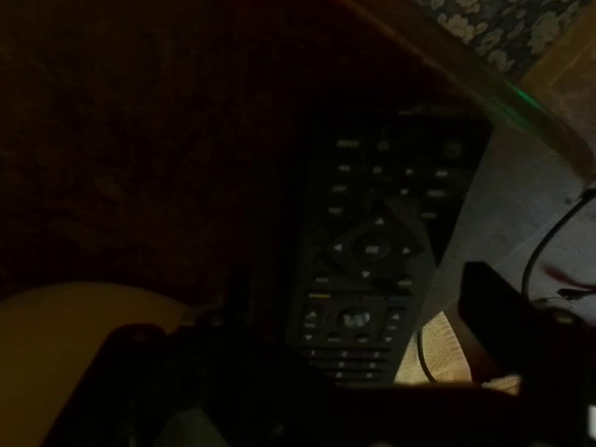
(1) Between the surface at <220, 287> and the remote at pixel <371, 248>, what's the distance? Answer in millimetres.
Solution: 79 millimeters
